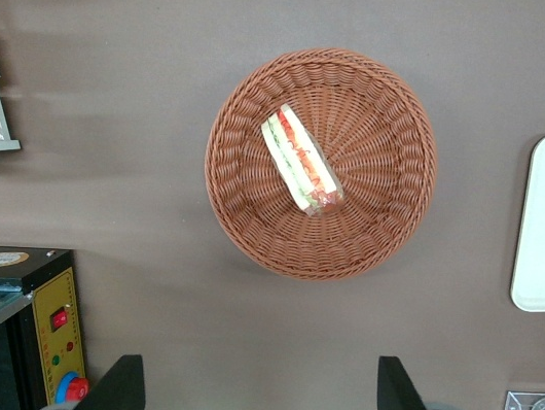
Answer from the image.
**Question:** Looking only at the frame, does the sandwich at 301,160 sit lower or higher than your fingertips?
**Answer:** higher

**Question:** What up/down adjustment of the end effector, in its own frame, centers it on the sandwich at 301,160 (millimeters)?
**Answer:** up 86

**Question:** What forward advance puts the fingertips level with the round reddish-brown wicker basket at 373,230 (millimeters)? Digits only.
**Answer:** 399

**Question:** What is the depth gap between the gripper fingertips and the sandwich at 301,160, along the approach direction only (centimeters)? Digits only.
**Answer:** 31.7

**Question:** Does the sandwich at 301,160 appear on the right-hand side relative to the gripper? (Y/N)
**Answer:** Y

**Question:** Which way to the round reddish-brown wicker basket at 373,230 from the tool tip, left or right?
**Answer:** right

